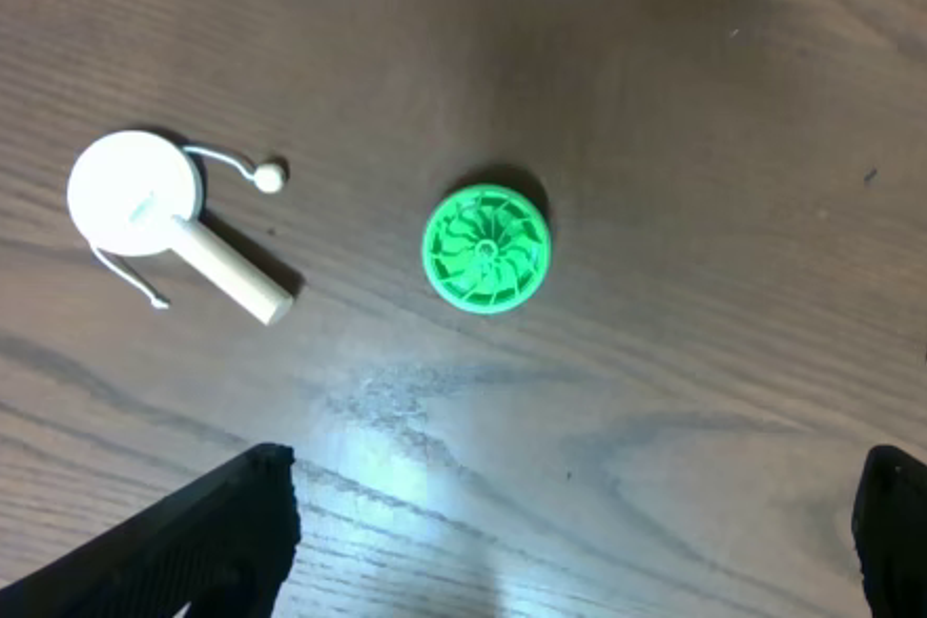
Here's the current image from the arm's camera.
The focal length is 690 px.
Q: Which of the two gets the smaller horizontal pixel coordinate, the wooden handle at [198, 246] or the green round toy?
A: The wooden handle.
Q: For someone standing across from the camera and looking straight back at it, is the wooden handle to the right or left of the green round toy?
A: Right.
